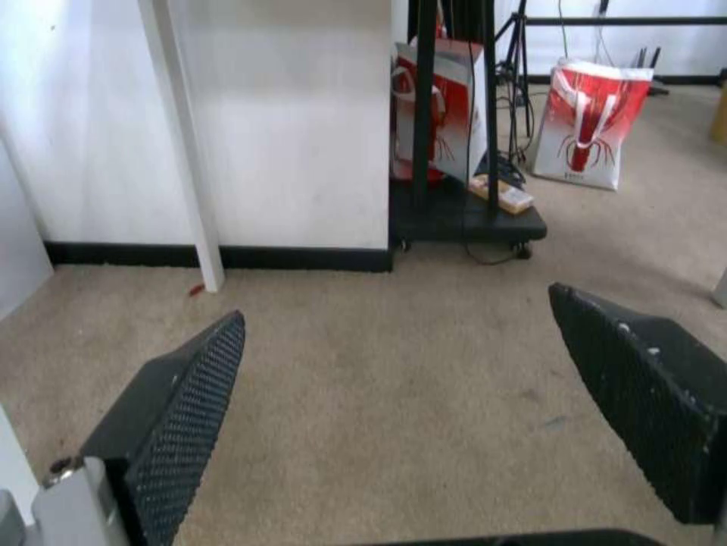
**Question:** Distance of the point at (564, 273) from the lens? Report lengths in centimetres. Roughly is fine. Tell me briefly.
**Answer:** Estimated at 96 centimetres.

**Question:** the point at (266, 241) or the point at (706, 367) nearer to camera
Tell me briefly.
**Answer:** The nearer one is the point at (706, 367).

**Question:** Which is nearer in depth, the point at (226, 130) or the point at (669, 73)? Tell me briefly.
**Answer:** Closer: the point at (226, 130)

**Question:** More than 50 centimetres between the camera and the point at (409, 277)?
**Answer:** yes

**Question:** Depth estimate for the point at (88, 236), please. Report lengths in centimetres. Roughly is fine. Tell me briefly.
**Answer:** I'd say 94 centimetres.

